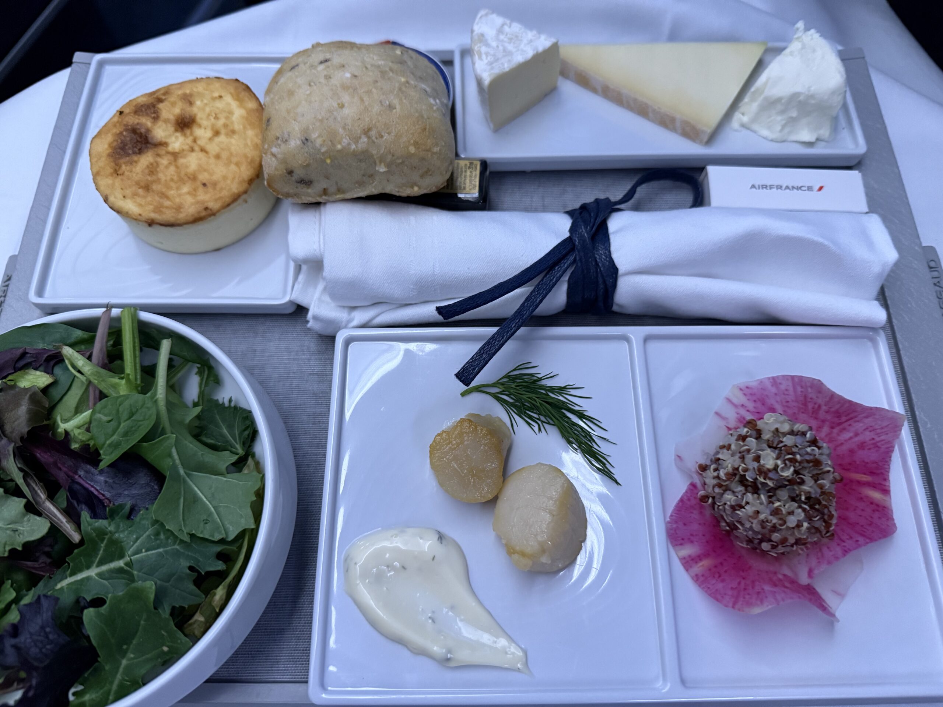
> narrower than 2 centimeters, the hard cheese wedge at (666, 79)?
No
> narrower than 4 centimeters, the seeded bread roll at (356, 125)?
No
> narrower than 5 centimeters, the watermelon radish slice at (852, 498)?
No
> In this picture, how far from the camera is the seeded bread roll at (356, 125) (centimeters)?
Close to 32.3 centimeters.
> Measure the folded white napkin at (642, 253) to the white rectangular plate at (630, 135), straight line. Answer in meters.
It's about 0.068 meters.
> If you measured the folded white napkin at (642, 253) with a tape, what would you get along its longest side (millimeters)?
Roughly 227 millimeters.
